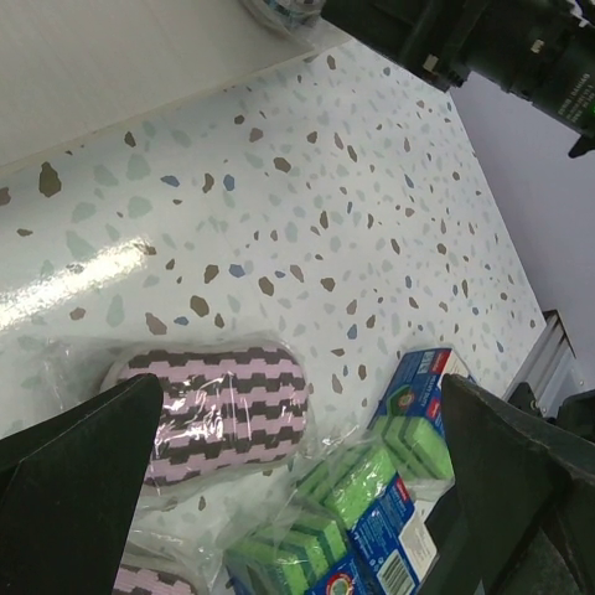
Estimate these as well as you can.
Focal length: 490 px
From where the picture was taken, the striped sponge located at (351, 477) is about 38.3 centimetres away.
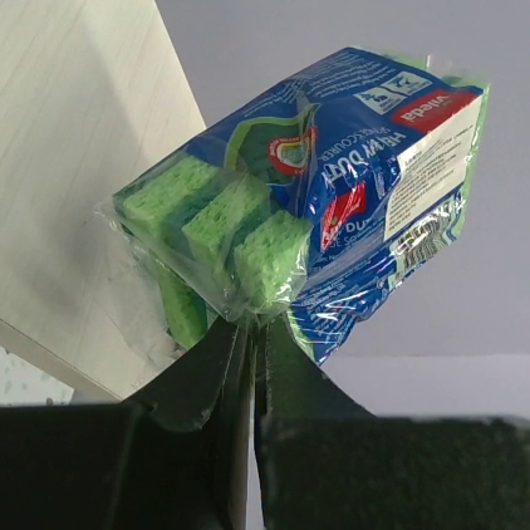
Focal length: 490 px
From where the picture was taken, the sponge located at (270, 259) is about 11.9 centimetres away.
